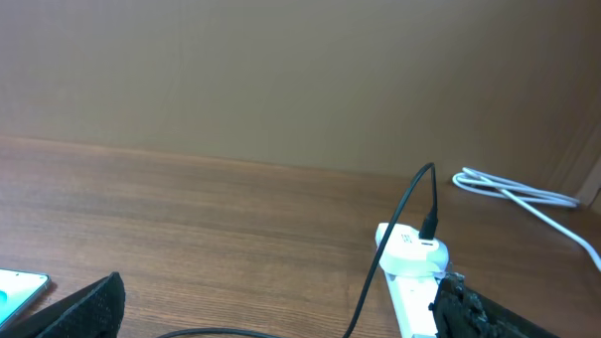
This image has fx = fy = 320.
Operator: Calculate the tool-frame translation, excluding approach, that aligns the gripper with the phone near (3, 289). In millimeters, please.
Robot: left 262, down 152
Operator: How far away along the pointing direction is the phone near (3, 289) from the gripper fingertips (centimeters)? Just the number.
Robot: 16
